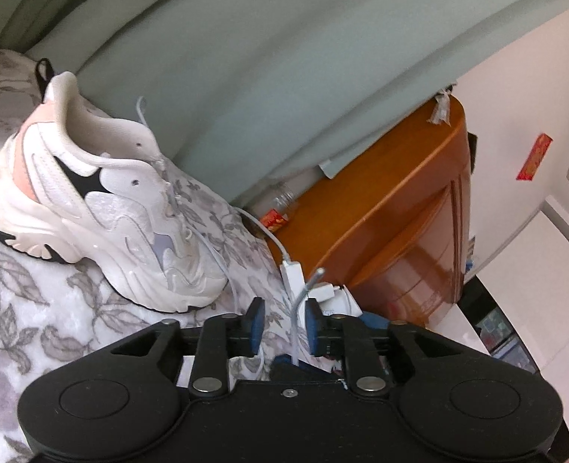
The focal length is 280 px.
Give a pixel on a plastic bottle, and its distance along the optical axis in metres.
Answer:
(283, 206), 0.569 metres

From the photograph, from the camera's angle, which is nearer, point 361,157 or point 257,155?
point 257,155

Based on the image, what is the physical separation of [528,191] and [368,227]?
167.8cm

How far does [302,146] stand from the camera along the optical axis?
0.492 meters

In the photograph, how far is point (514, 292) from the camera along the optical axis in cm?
165.1

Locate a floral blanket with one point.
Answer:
(44,322)

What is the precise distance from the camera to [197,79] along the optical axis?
355 millimetres

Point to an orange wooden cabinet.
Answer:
[407,225]

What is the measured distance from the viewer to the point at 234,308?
336mm

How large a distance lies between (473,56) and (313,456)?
70.5cm

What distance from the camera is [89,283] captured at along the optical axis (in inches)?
7.00

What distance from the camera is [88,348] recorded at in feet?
0.469

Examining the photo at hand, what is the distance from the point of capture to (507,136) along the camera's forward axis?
2.708 ft

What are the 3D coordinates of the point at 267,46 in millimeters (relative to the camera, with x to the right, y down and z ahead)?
(-27, -276, 351)

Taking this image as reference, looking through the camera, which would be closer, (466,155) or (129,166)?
(129,166)

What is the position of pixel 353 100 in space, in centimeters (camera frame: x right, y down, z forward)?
(11.9, -23.0, 44.0)

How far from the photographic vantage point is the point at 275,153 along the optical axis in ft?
1.607

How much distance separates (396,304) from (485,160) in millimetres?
690

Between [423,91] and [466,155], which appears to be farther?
[466,155]

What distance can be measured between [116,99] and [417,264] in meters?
0.769
